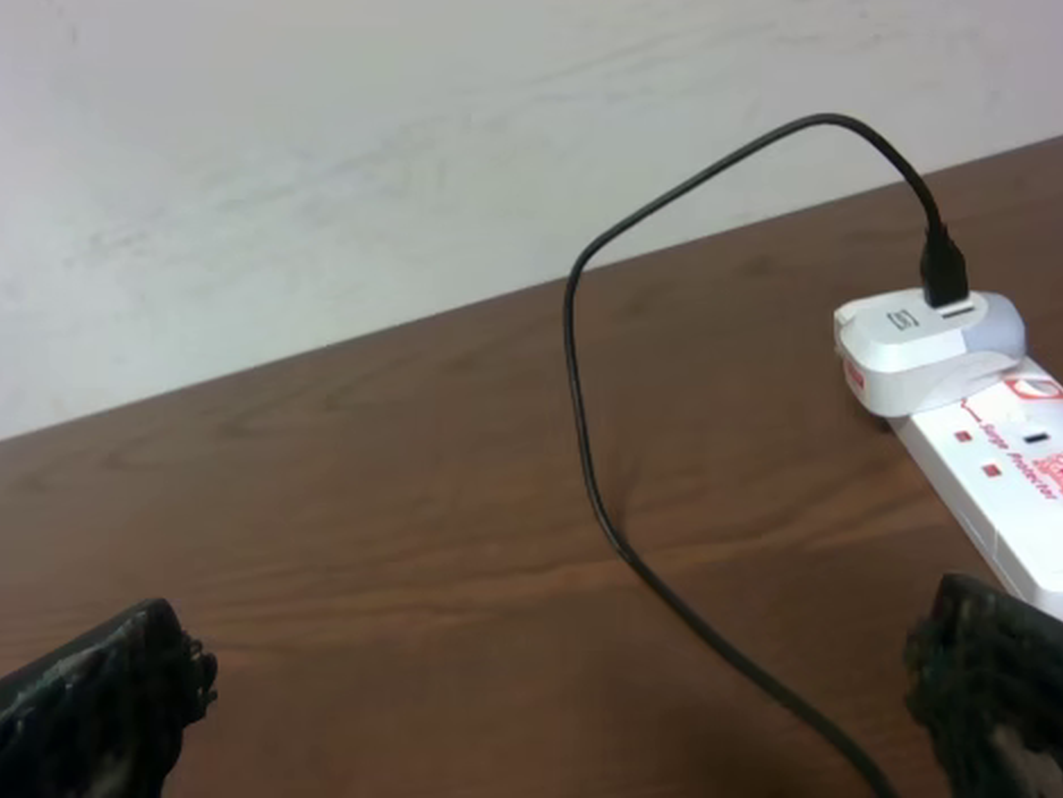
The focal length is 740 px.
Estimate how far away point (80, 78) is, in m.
0.54
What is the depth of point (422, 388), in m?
0.53
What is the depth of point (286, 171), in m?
0.57
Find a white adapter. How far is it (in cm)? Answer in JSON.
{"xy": [923, 354], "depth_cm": 30.1}
